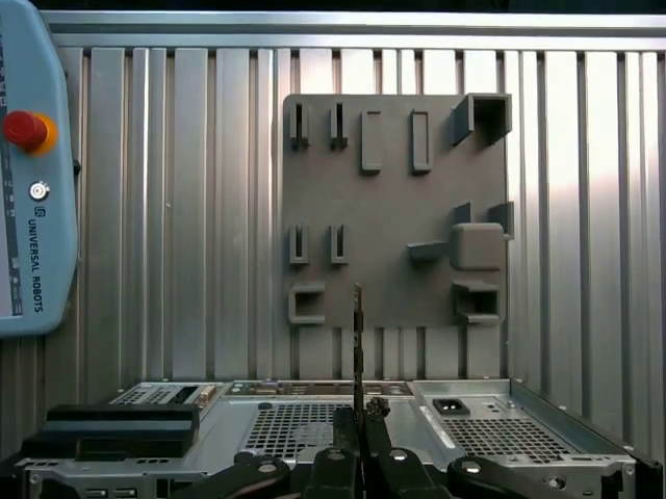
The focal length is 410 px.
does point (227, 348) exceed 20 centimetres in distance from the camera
yep
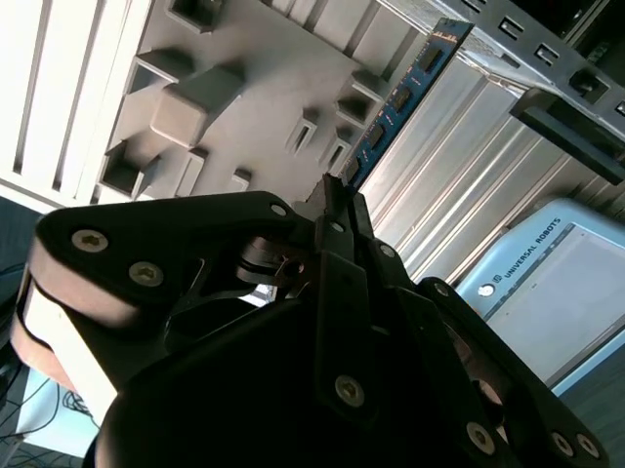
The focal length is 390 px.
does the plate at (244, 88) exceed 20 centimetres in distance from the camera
yep
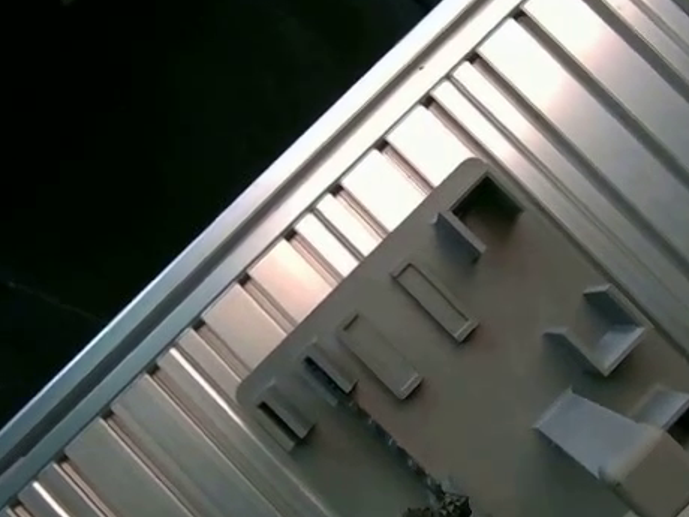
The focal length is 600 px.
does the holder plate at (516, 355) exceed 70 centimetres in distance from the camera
nope
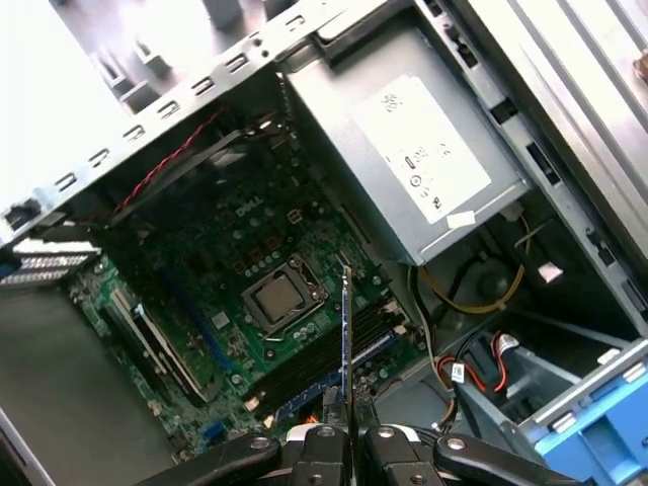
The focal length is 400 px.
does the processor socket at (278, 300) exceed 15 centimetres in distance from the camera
yep
